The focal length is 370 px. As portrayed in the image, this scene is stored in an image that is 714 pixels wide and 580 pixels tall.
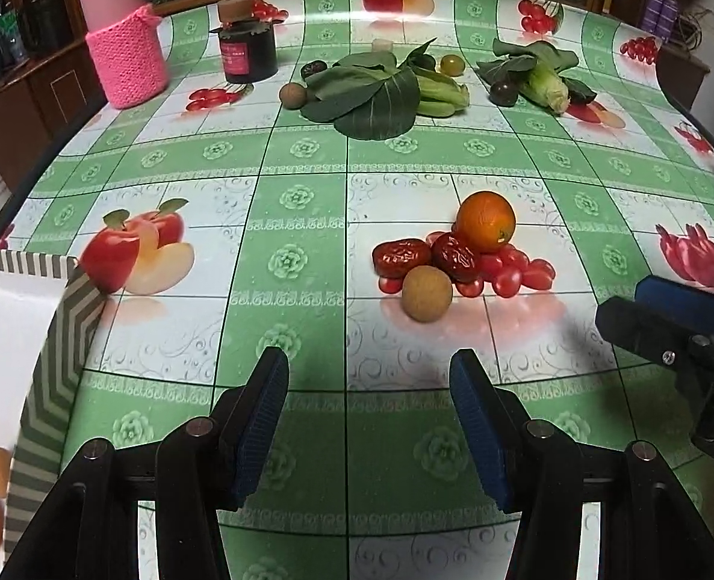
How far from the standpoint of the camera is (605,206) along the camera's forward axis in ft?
0.719

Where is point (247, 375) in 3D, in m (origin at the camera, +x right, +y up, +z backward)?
(-0.048, -0.038, -0.157)

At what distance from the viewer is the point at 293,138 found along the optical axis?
25.7 cm

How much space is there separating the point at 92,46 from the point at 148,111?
106 millimetres

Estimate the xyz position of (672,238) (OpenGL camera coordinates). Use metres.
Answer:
(0.238, 0.035, -0.203)

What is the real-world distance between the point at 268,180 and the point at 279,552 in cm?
21.1

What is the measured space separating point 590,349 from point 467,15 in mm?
446

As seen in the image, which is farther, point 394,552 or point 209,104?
point 209,104

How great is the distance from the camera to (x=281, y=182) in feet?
0.751

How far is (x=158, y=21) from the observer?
0.271m

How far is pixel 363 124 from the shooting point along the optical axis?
255 mm

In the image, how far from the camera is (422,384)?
0.509 ft

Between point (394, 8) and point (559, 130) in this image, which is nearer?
point (559, 130)

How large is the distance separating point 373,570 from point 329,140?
25.9 cm

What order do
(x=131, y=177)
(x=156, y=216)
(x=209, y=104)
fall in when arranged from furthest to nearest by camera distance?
(x=209, y=104)
(x=131, y=177)
(x=156, y=216)

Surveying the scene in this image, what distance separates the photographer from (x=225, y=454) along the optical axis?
0.073 meters

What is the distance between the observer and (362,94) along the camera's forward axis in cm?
25.3

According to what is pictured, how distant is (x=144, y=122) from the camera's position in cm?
29.3

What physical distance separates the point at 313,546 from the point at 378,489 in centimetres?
3.5

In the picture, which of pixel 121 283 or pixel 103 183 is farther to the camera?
pixel 103 183

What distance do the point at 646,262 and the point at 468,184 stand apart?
13.6 centimetres

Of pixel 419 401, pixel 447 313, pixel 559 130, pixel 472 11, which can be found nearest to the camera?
pixel 419 401

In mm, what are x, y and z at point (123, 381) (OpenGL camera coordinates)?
(-115, -46, -153)
